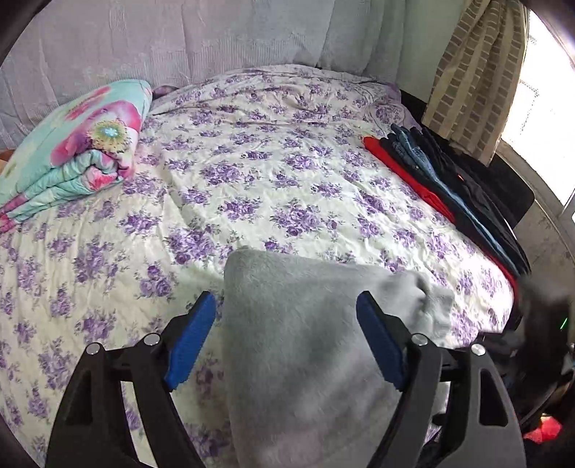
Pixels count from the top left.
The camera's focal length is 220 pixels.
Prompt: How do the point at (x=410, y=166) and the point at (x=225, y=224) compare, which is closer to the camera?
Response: The point at (x=225, y=224).

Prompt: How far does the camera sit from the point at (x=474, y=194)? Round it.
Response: About 45 cm.

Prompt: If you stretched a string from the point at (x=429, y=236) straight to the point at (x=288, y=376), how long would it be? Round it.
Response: About 38 cm.

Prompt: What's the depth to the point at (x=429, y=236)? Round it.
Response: About 38 cm.

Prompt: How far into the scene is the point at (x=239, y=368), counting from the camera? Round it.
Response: About 14 cm.

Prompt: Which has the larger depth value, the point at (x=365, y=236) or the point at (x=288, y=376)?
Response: The point at (x=365, y=236).

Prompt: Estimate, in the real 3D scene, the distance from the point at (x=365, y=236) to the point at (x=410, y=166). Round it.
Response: About 31 cm.

